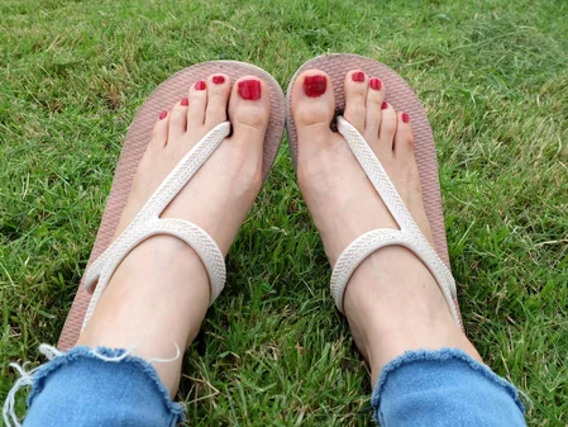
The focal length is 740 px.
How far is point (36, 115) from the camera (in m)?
0.609
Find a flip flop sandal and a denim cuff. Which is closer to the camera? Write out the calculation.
Flip flop sandal: pixel (165, 190), depth ≈ 50.8 cm
Denim cuff: pixel (104, 359), depth ≈ 37.6 cm
Depths: 37.6 < 50.8
Answer: denim cuff
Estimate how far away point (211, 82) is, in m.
0.571
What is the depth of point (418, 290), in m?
0.452
